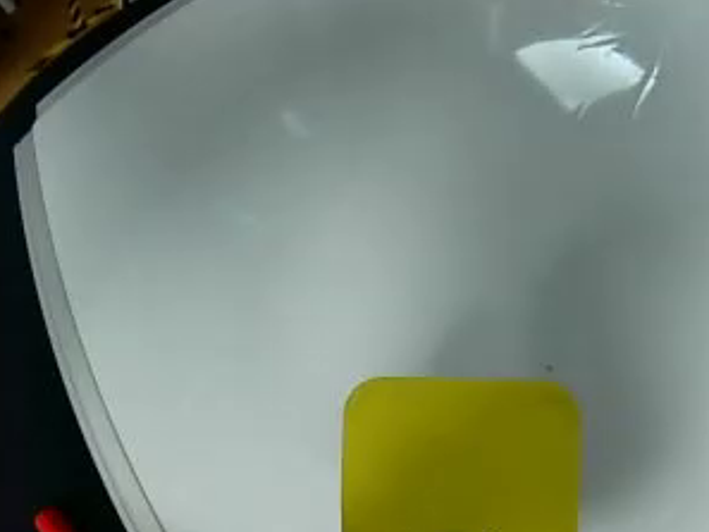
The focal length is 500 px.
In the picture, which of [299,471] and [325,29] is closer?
[299,471]

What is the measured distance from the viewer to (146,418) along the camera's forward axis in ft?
0.62

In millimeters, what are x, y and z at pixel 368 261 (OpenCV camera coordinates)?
(5, -2, 193)

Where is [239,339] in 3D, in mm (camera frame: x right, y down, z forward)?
(-45, 27, 193)

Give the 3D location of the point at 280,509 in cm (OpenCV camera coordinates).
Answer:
(-3.0, 8.6, 16.8)

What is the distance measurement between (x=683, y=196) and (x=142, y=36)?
1.028 ft

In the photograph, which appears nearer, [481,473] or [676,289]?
[481,473]

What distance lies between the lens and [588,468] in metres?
0.15

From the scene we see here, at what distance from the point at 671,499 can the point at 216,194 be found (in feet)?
0.73

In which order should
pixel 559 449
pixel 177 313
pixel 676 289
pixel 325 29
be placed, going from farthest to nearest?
1. pixel 325 29
2. pixel 177 313
3. pixel 676 289
4. pixel 559 449

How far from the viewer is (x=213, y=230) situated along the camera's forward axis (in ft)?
0.70

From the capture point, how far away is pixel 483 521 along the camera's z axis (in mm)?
81

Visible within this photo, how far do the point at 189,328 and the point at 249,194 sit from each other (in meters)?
0.06

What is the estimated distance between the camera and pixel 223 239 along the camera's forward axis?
0.688 feet

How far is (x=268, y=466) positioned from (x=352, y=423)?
96 mm

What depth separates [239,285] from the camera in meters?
0.20

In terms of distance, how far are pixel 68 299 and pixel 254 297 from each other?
105mm

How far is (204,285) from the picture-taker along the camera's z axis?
204mm

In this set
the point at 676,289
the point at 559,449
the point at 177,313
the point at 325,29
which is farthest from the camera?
the point at 325,29

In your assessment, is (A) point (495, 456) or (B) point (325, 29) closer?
(A) point (495, 456)

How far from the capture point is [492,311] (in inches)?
6.96

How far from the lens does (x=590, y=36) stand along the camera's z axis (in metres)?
0.21
